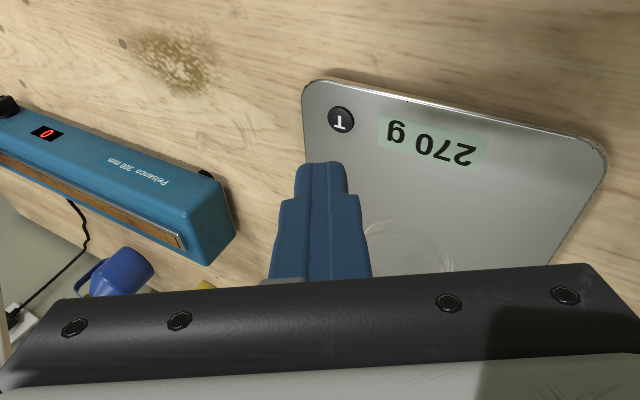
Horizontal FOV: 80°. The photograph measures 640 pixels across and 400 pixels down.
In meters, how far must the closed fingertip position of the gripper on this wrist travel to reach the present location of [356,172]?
0.10

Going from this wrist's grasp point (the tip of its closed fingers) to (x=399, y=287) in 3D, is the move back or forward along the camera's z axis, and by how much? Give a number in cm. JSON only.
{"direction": "back", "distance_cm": 9.0}

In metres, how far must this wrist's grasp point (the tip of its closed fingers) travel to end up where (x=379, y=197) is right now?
0.11

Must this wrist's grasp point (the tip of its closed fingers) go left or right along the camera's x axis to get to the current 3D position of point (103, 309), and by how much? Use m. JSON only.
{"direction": "left", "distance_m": 0.045}

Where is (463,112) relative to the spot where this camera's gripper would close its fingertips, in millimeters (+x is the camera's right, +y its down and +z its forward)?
(72, -37, 30)

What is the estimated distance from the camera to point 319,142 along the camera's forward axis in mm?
257

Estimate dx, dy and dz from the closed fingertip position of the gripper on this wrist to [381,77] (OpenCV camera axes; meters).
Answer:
(0.035, -0.065, 0.059)

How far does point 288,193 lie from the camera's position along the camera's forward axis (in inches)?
13.51

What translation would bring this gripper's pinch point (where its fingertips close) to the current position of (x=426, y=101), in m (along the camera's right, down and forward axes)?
(0.055, -0.045, 0.037)

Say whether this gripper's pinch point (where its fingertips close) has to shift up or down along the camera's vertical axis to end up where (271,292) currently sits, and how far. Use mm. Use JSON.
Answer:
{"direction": "down", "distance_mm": 26}

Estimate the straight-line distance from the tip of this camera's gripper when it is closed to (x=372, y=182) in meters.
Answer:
0.10

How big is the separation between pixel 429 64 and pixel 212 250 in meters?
0.28

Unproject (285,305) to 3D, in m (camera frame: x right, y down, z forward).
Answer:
(-0.007, 0.020, 0.073)

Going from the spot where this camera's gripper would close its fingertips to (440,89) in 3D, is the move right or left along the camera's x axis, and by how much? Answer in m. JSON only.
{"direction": "right", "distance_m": 0.066}

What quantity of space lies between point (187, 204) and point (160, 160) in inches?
3.19

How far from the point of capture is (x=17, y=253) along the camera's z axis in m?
0.89

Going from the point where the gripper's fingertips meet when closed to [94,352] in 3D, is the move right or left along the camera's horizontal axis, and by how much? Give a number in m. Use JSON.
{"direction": "left", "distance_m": 0.041}

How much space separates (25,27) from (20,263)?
0.70 m

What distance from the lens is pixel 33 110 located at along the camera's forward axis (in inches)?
19.85

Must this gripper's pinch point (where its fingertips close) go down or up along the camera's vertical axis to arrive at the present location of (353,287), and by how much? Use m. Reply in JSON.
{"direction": "down", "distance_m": 0.025}
